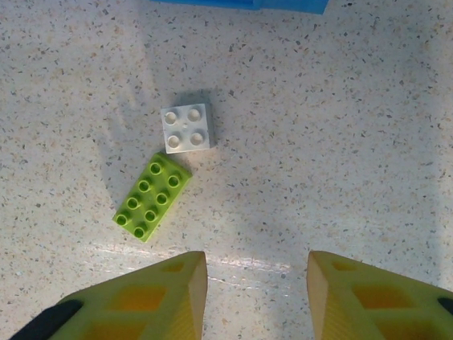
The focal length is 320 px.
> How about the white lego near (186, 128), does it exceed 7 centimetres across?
no
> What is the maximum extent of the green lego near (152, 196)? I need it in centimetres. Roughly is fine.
6 centimetres
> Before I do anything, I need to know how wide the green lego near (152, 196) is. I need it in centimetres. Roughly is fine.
3 centimetres
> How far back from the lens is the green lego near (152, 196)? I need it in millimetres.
232 millimetres
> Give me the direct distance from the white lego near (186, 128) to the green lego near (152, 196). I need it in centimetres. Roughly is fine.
6 centimetres
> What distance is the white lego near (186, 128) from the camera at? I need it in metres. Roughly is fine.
0.22 metres
